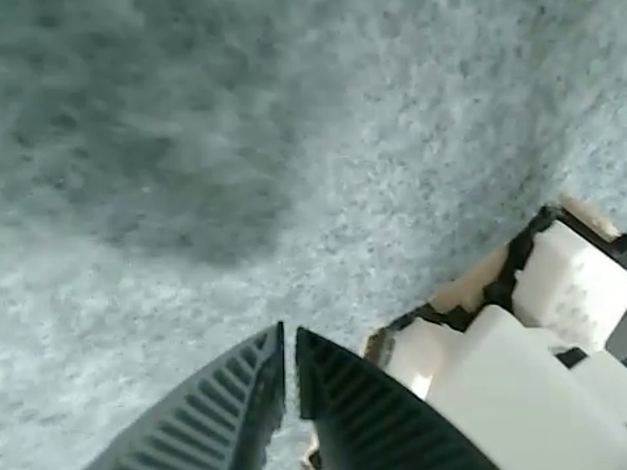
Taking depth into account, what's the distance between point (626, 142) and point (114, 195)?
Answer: 6.8 in
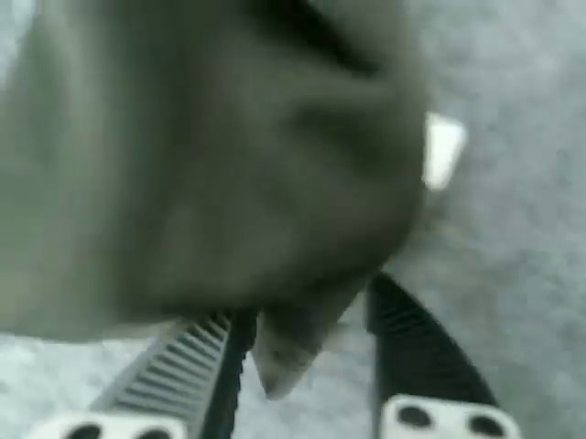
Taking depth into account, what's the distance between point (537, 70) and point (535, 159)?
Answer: 0.8 in
